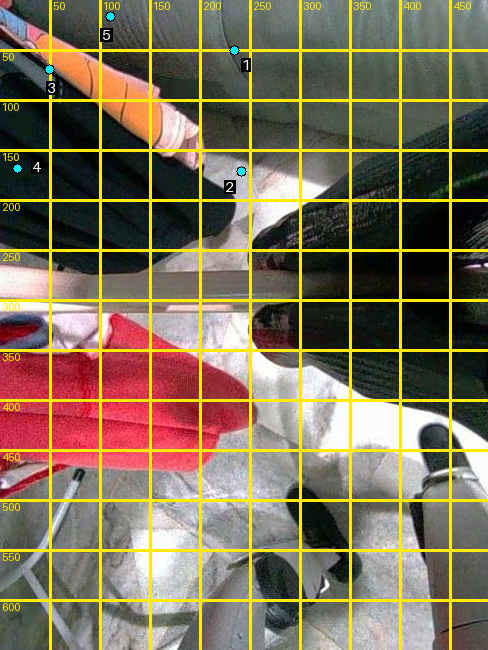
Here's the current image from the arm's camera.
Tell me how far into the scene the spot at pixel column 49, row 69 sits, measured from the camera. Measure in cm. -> 50.3 cm
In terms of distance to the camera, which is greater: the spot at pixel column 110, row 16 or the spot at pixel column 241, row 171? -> the spot at pixel column 241, row 171
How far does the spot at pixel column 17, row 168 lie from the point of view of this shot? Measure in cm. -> 58.1 cm
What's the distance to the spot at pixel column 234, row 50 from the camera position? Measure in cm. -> 60.4 cm
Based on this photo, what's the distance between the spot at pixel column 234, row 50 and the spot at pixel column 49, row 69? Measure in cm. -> 26.5 cm
